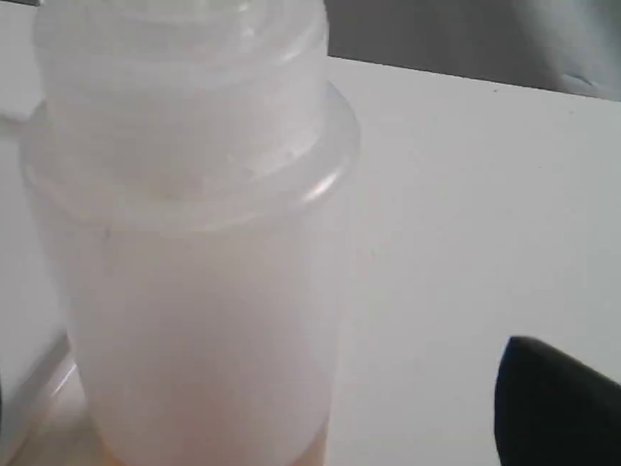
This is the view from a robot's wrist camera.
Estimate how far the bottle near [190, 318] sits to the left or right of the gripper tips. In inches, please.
Left: 0.5in
